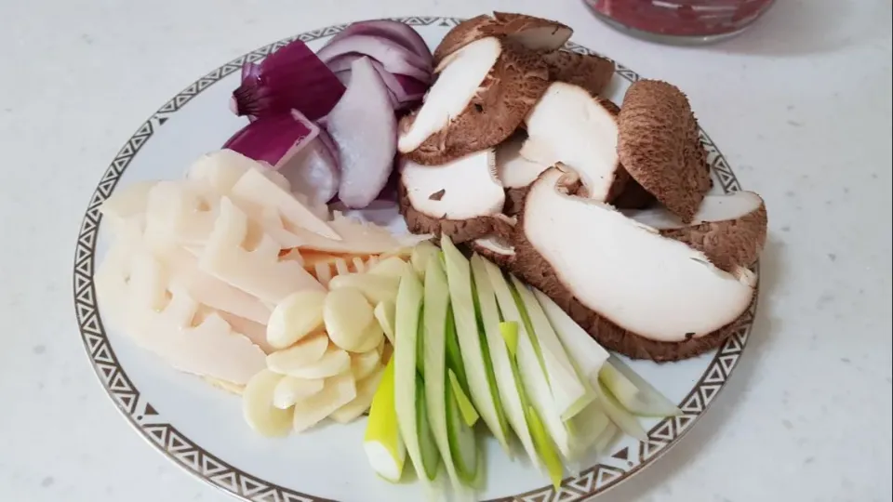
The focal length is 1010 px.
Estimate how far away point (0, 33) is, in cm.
47.3
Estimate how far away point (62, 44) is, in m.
0.470
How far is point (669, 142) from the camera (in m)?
0.327
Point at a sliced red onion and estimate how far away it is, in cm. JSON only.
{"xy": [363, 136], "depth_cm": 37.4}
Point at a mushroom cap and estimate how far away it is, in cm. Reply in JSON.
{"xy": [624, 275], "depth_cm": 31.8}
